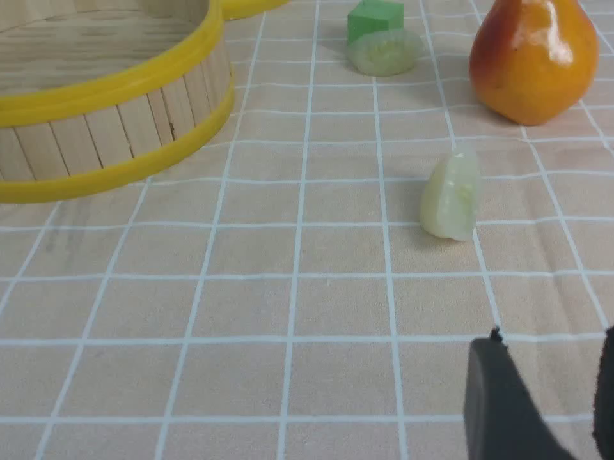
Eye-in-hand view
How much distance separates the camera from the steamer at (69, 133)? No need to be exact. 35 centimetres
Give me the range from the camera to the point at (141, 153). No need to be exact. 38 centimetres
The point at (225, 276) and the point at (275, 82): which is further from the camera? the point at (275, 82)
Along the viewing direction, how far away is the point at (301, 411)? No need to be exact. 25 centimetres
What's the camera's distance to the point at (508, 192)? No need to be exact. 35 centimetres
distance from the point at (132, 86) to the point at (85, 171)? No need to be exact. 6 centimetres
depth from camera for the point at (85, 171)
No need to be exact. 37 centimetres
